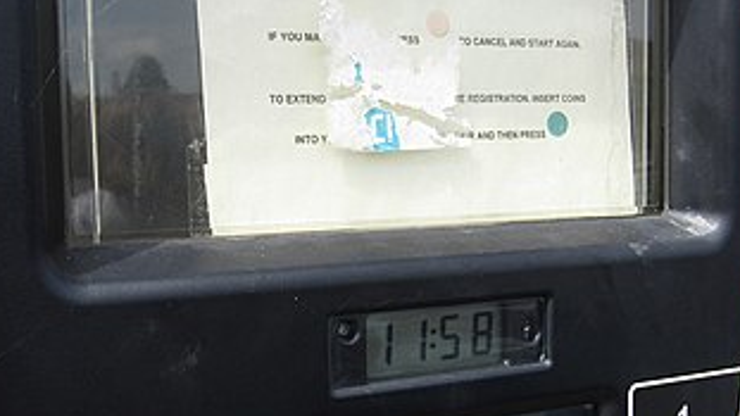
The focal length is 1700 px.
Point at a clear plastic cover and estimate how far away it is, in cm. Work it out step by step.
Location: (346, 51)
Opposite edges: (60, 36), (655, 70)
Size in pixels = √((655 − 60)² + (70 − 36)²) = 596 px
Physical size ≈ 25.1 cm
Depth = focal length × physical size / size in pixels = 1700 × 25.1 / 596 = 71.6 cm
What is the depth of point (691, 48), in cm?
79.0
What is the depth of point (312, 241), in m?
0.706
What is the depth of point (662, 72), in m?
0.799
